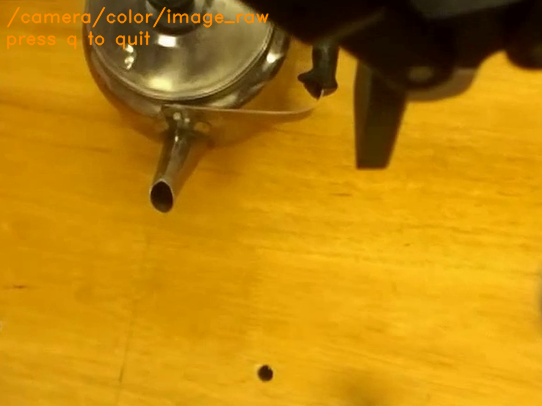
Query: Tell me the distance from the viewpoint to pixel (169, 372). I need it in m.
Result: 0.390
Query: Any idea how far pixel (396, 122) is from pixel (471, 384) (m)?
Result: 0.287
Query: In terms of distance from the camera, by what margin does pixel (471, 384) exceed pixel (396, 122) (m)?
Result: 0.247
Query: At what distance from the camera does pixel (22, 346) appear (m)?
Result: 0.398
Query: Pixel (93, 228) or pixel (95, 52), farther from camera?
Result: pixel (93, 228)
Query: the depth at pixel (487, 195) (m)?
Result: 0.399
